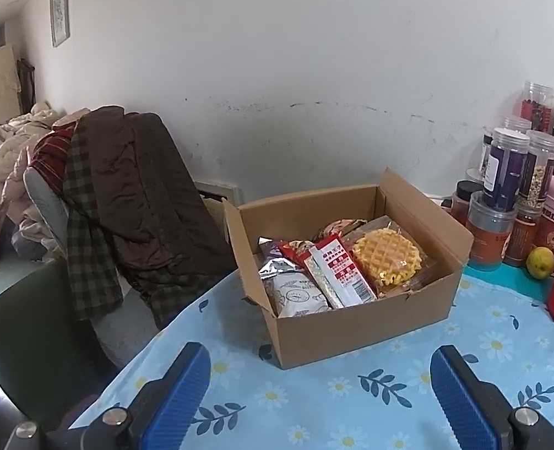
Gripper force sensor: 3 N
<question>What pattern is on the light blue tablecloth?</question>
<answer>It has white daisy-like flowers and dark leafy sprigs.</answer>
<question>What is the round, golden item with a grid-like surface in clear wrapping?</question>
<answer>A packaged waffle</answer>
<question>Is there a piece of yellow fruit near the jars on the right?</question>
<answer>Yes, there is</answer>
<question>How far off is the silver packet seen at (291, 290) from whoever took this picture? Roughly is fine. Spell it out.</question>
<answer>Three hundred ninety-nine millimetres</answer>
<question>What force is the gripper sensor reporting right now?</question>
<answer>The gripper force sensor reads 3 N.</answer>
